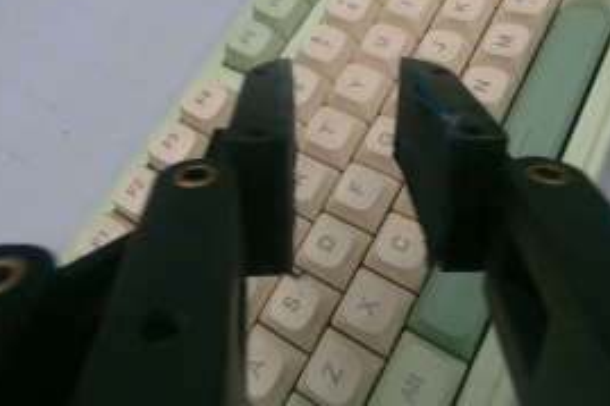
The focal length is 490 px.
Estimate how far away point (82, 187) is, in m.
0.22
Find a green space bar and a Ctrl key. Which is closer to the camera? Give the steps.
Green space bar: pixel (538, 125), depth ≈ 14.4 cm
Ctrl key: pixel (420, 377), depth ≈ 12.0 cm
Compare the depths: 12.0 < 14.4
Answer: Ctrl key
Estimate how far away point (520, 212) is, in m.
0.07
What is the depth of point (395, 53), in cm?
16.9
